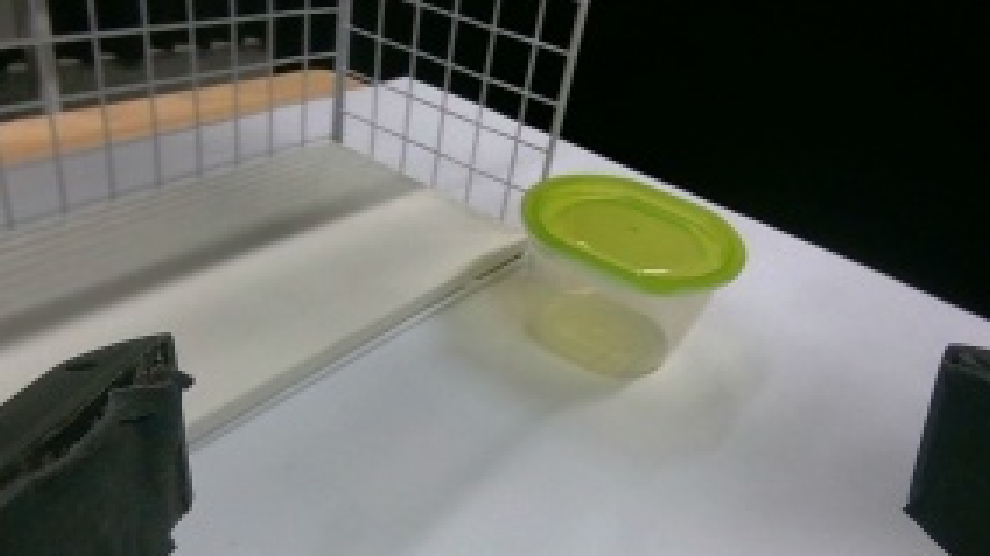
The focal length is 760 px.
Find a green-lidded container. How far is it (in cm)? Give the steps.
Pixel: (634, 253)
Edges: (532, 242), (701, 309)
Size in the image = sqrt((701 - 532)^2 + (309 - 242)^2) = 182 px
Physical size: about 8.0 cm
Depth = focal length * physical size / size in the image = 760 * 8.0 / 182 = 33.4 cm
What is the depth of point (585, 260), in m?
0.31
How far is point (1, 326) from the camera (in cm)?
28.9
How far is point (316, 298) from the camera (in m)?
0.34
